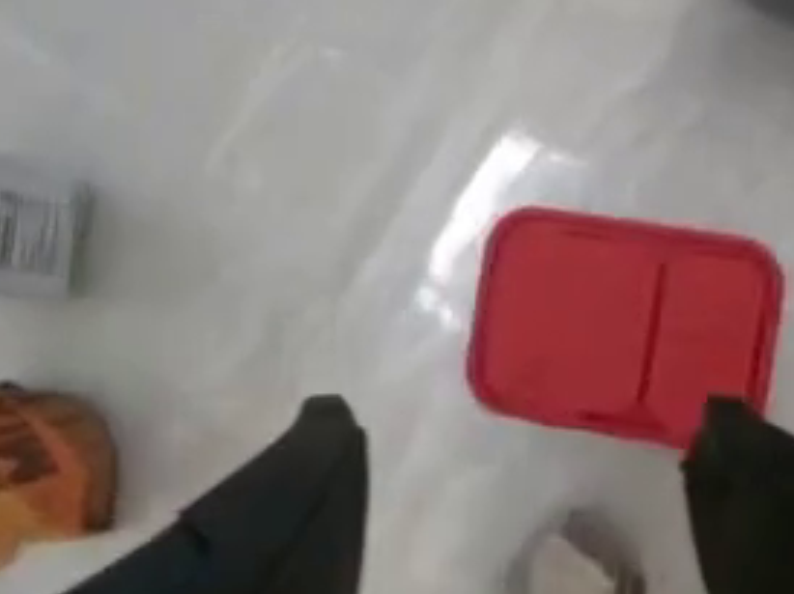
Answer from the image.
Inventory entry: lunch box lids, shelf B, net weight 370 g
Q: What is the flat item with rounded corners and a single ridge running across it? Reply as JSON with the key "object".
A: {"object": "red plastic lid or divided tray"}
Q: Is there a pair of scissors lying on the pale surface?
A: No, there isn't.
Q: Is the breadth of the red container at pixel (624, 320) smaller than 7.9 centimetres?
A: yes
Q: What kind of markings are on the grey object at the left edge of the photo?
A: Dark, thin streaks
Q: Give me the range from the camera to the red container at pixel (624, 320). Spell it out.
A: twenty centimetres
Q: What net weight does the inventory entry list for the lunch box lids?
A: 370 g
